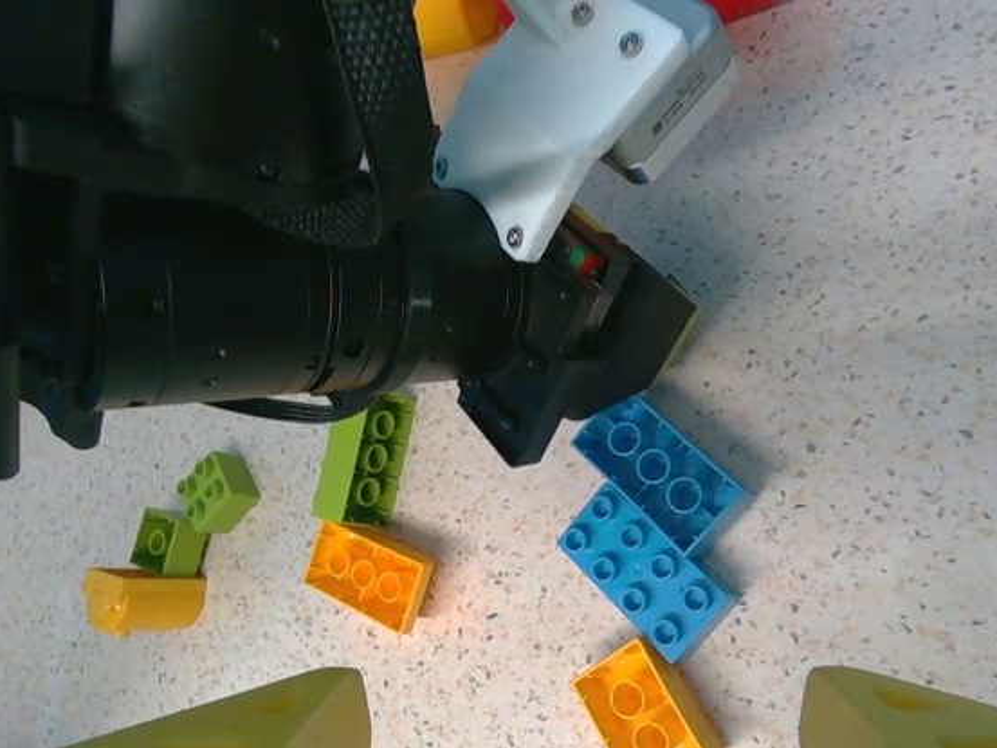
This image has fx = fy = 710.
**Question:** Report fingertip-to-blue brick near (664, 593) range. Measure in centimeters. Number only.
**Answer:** 16

